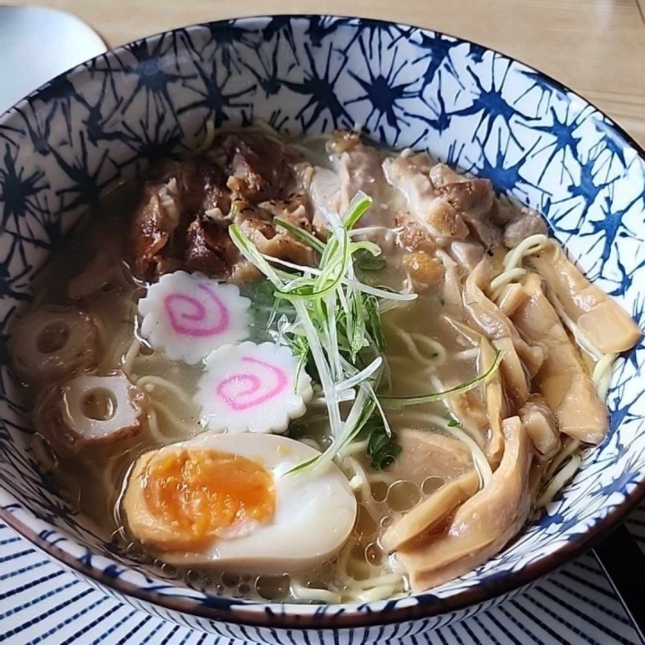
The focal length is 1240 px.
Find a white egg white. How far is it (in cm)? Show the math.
Position in the image: (274, 538)
Endpoints: (124, 509), (356, 509)
Size in pixels = 356 - 124 = 232 px
True size ≈ 5.6 cm
Depth = focal length × true size / size in pixels = 1240 × 5.6 / 232 = 29.9 cm
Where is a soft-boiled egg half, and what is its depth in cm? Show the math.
Position in the image: (239, 504)
Endpoints: (125, 495), (355, 514)
Size in pixels = √((355 - 125)² + (514 - 495)²) = 231 px
True size ≈ 5.6 cm
Depth = focal length × true size / size in pixels = 1240 × 5.6 / 231 = 30.1 cm
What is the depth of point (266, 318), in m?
0.347
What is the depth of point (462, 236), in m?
0.359
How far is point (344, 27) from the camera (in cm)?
37.3
